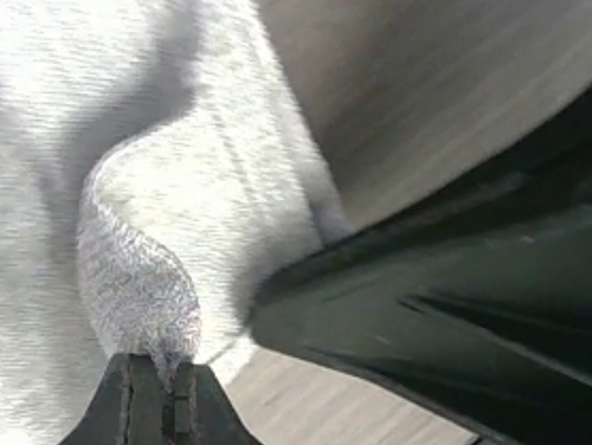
Question: The surface at (235, 11): more than 30 cm from the lens or not?
Answer: No

Question: Less than 10 cm from the camera: is that where the surface at (367, 113) is?
Answer: No

Question: What depth does the camera see the surface at (567, 96) at in centimetres?
Answer: 24.0

Question: So how far away from us is the surface at (141, 348) in this picture in centimetres?
Answer: 14.6

Question: Judging from the image, how far is the surface at (586, 339) from the surface at (569, 135) in centimetres?
Answer: 4.0

Question: Tell me how far into the scene the surface at (569, 135) sits, measured from the camera. Give it in centimetres.
Answer: 16.8

Question: Length of the straight line joining the surface at (367, 113) and the surface at (567, 96) in centimetres?
Answer: 7.3

